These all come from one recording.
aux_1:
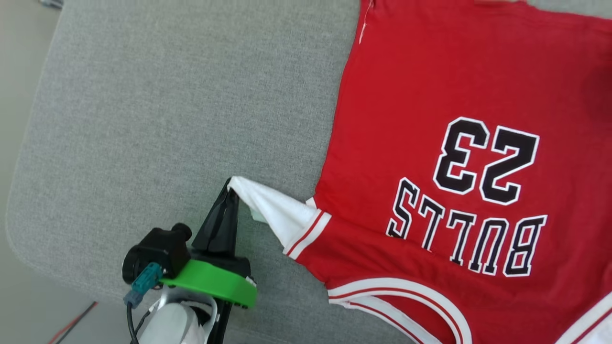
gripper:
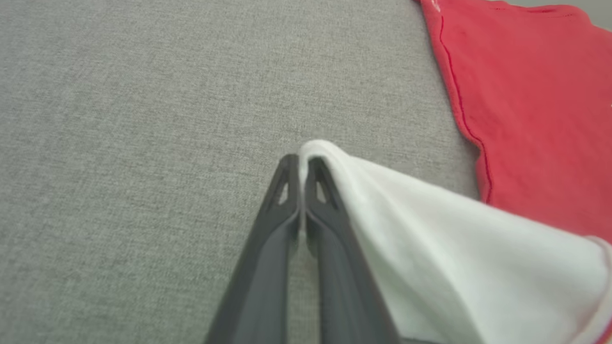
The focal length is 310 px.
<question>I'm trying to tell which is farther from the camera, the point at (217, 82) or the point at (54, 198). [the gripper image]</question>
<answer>The point at (217, 82) lies farther out.</answer>
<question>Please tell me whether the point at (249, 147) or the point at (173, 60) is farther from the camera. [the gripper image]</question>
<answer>Probably the point at (173, 60).</answer>
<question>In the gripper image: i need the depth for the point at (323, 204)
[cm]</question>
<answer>The point at (323, 204) sits about 8.3 cm away.</answer>
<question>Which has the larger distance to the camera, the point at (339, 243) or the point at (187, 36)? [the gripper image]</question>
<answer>The point at (187, 36) sits farther back.</answer>
